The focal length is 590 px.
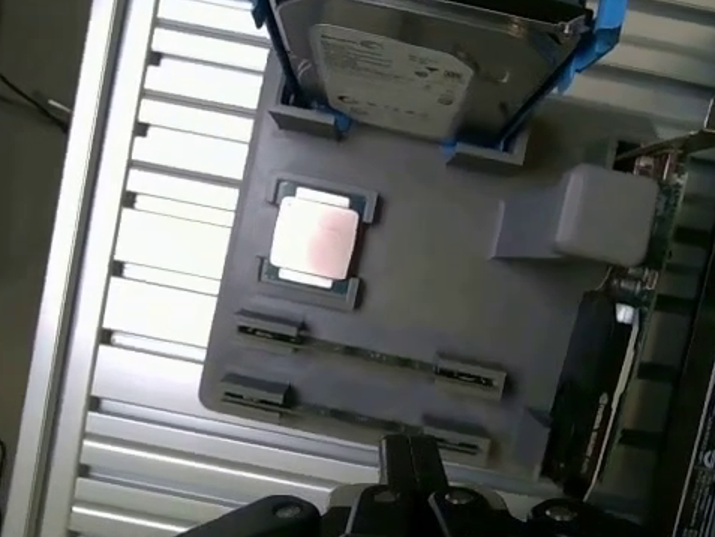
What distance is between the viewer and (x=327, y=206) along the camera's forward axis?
1.020ft

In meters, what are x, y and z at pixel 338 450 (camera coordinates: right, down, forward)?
(-0.011, 0.104, 0.334)

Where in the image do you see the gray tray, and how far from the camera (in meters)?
(484, 311), 0.323 meters

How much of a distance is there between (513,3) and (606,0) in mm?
26

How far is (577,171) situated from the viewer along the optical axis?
18.8cm

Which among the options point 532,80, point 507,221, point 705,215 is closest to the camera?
point 532,80

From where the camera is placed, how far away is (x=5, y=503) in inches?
47.38

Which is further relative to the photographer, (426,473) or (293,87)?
(293,87)

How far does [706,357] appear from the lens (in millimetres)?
312

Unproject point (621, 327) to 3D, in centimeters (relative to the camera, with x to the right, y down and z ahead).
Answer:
(11.3, 2.5, 25.0)

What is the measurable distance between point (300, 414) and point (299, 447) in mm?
22

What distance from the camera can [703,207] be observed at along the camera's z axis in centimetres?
32.7

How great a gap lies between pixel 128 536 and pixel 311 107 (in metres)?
0.266

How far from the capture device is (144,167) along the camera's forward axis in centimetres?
33.8

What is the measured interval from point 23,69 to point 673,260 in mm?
1260

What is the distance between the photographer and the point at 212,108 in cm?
33.6

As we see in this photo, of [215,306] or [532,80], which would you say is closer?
[532,80]

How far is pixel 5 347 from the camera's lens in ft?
3.937
